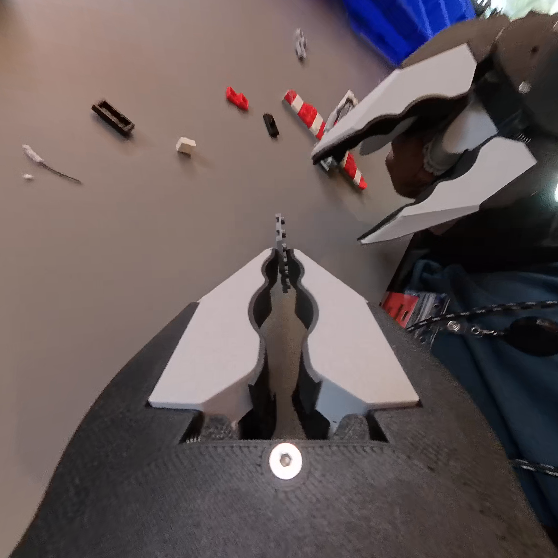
What's the depth of the red-and-white striped bar at (x=305, y=113) in this frame (metres)? 0.231 meters
What is the depth value of the dark grey wedge plate at (x=279, y=227) (metres)? 0.147 meters
For my depth test, please say which of the grey table at (x=138, y=237) and the spot at (x=531, y=290) is the farther object. the spot at (x=531, y=290)
is the spot at (x=76, y=9) nearer to camera compared to the spot at (x=19, y=134)
Reply YES or NO. NO
depth from camera for the spot at (x=320, y=81)
[metres] 0.278 meters
Depth of the spot at (x=445, y=274) from the viewer (metres)? 0.293 meters
